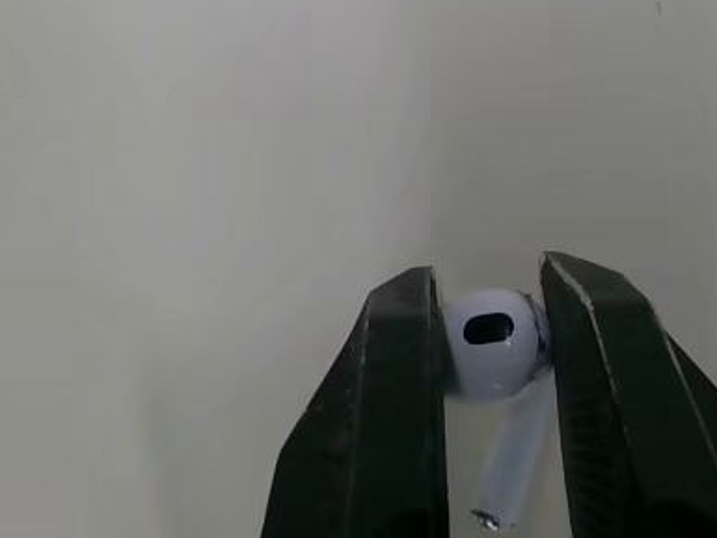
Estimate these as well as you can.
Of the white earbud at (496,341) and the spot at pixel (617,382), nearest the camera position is the spot at pixel (617,382).
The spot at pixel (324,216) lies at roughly 4.6 inches from the camera.
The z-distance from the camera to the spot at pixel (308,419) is 2.8 inches.
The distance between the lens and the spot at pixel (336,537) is 2.5 inches.
